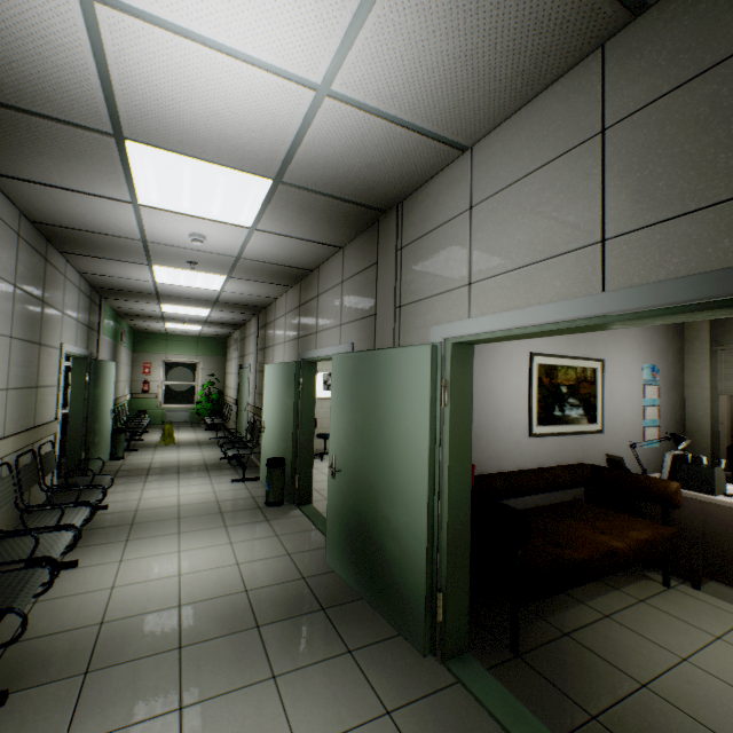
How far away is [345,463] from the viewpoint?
3.33 meters

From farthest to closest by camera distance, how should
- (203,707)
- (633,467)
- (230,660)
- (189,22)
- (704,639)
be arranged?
1. (633,467)
2. (704,639)
3. (230,660)
4. (203,707)
5. (189,22)

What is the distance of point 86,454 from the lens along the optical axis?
6.39m

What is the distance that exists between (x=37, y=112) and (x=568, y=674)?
4680 mm

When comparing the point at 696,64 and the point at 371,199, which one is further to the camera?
the point at 371,199

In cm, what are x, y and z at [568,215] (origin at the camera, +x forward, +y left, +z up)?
(173, -95, 71)

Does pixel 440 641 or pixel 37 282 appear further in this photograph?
pixel 37 282

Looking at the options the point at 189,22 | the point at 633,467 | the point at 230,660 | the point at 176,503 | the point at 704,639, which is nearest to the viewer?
the point at 189,22

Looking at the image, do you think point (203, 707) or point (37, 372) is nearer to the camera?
point (203, 707)

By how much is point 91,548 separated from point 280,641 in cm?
257

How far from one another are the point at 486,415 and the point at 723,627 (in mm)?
2312

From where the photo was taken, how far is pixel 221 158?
8.27ft

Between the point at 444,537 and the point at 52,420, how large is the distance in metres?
4.94

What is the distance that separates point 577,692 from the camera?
216 cm

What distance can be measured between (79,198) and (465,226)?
3.26 meters

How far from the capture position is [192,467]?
7.23 m

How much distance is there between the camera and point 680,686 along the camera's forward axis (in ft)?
7.29

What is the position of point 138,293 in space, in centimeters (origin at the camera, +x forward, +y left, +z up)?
(676, 421, 134)

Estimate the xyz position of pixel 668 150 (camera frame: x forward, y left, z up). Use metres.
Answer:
(1.38, -1.14, 0.81)

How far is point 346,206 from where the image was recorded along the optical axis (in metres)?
3.16

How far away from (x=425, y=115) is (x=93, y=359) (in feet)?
22.6

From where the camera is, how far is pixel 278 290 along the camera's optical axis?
6.17 metres

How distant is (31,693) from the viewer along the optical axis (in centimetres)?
204
